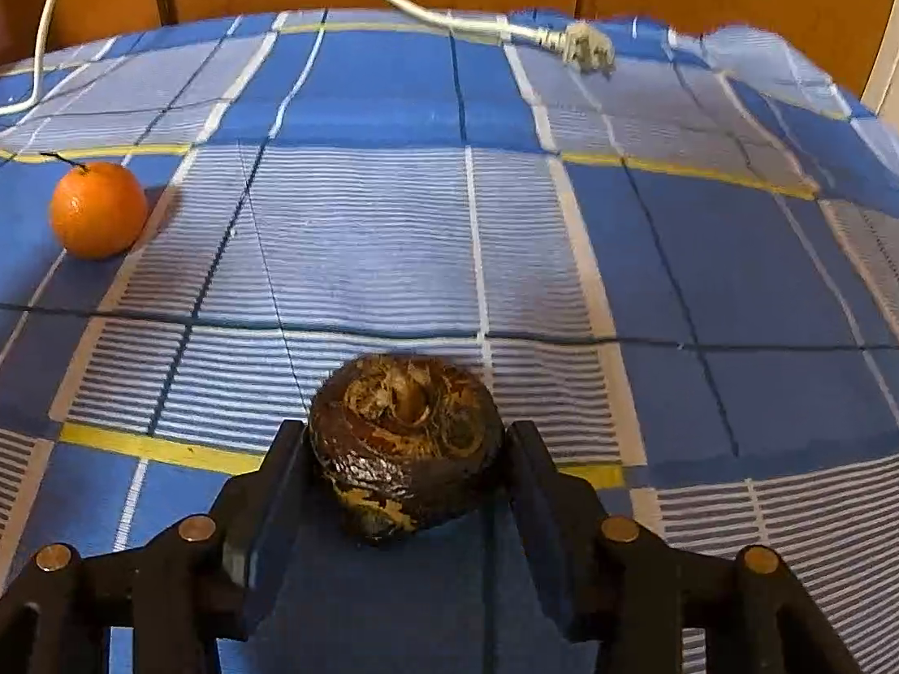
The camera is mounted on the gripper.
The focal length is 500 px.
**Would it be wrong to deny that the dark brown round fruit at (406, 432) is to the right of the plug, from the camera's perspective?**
no

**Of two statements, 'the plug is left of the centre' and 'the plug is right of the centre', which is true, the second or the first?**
the second

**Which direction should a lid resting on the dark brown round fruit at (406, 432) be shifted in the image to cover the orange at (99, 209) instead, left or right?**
left

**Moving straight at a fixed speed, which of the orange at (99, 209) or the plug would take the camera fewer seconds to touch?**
the orange

